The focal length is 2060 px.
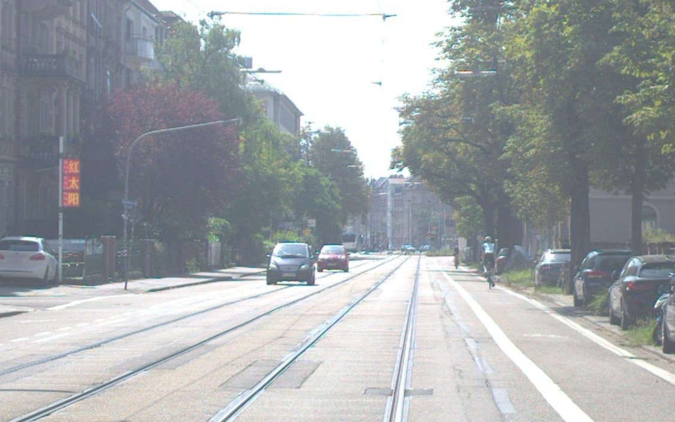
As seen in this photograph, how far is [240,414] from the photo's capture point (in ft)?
59.8

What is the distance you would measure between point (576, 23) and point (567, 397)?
26413 mm

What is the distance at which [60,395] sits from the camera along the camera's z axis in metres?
20.0

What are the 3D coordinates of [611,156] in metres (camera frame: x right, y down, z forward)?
(6.33, -1.26, 47.48)

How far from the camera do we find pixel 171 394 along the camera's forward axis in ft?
66.3

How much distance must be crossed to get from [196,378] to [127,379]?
768 mm

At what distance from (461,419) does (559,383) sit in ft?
16.7

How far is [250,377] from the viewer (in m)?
22.5

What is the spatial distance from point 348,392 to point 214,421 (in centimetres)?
352

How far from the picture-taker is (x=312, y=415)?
17.9 metres

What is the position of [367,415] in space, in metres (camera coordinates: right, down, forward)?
(0.26, 1.77, 17.96)

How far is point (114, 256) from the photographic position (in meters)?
71.8

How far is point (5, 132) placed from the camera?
7534cm

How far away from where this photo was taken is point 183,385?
69.6 feet

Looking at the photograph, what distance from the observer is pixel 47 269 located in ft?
214

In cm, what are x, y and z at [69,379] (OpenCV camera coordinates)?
(-292, 183, 2246)
